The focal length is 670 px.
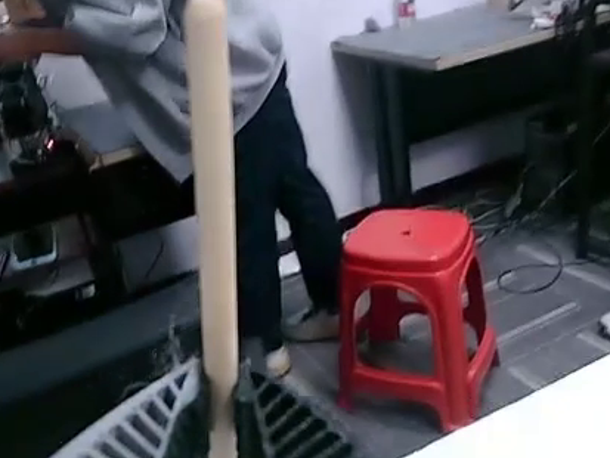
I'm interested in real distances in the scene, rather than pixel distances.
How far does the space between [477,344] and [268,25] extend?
93.4cm

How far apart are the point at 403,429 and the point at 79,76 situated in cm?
144.3

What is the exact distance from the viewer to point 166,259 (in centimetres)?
220.5

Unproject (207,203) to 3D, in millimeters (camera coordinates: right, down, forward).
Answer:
(-17, -4, 113)

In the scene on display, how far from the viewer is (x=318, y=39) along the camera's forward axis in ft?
7.94

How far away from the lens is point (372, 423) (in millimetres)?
1634

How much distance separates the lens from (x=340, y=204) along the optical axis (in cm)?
271.1

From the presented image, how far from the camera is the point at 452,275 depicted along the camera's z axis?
1.53 metres

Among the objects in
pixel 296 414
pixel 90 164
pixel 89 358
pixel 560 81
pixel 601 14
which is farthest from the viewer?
pixel 560 81

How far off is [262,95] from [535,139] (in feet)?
4.08

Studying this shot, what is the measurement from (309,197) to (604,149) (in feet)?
3.80

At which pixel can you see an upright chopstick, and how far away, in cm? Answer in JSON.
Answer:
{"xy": [207, 167], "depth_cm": 11.1}

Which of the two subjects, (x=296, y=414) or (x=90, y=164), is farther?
(x=90, y=164)

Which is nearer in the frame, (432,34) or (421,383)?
(421,383)

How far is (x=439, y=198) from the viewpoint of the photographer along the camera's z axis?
8.480ft

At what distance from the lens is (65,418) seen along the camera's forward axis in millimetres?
469

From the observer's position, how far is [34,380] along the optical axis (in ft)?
1.50

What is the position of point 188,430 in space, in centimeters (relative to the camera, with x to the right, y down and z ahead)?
(-1.9, 3.3, 10.8)
